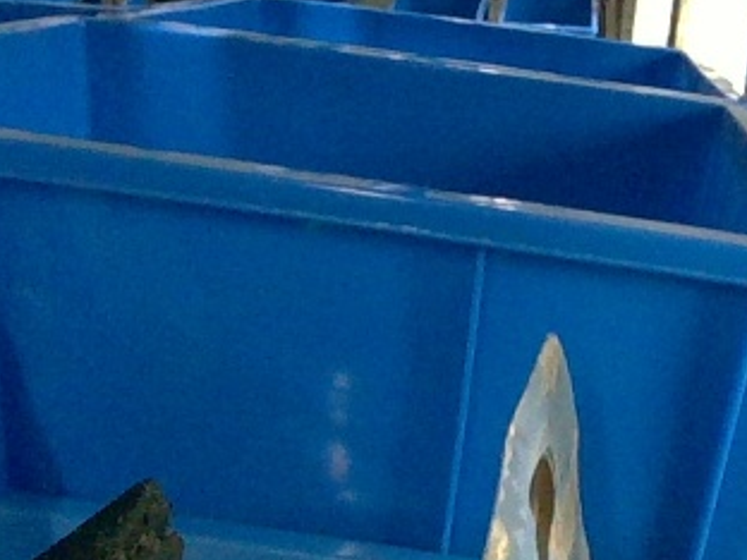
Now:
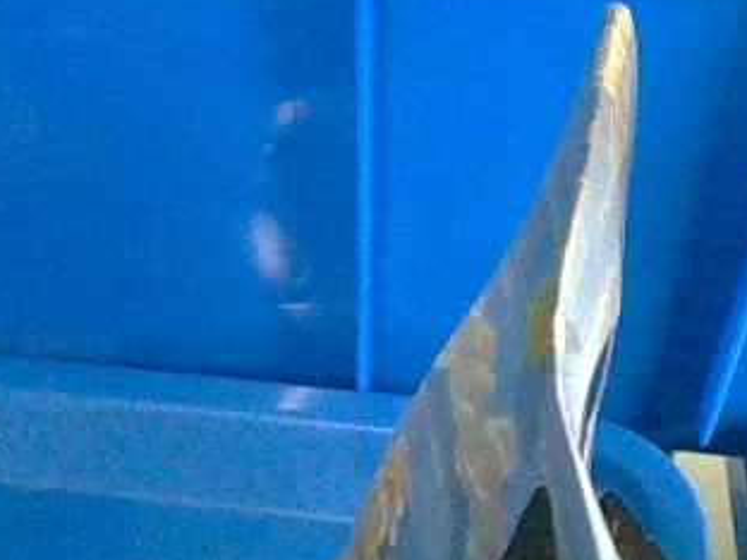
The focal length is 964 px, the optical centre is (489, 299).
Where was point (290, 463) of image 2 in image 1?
out of view
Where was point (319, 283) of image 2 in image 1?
[424, 470]
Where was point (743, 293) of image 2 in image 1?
[707, 488]
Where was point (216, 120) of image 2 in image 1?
[376, 358]
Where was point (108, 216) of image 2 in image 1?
[293, 417]
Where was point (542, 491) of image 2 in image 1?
on the gripper
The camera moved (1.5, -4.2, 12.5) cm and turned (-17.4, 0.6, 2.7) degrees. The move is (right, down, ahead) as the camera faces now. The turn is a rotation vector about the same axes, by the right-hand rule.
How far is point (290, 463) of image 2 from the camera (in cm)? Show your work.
In image 1: out of view, so can't triangulate
Depth by eye ≈ 26.3 cm
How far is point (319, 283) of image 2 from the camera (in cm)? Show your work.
In image 1: (424, 470)
Lens distortion: small
With the camera's turn undone = (424, 470) rotated by (17.4, -0.6, -2.7) degrees = (415, 178)
Parallax in y = 178 − 283 = -105 px
Pixels from centre = 178 − 299 = -121 px
Depth = (focal length × move down − pixels from centre × move ahead) ÷ parallax = (964 × (-4.2) − (-121) × 12.5) ÷ (-105) = (-4048.8 − (-1512.5)) ÷ (-105) = -2536.3 ÷ (-105) = 24.2 cm
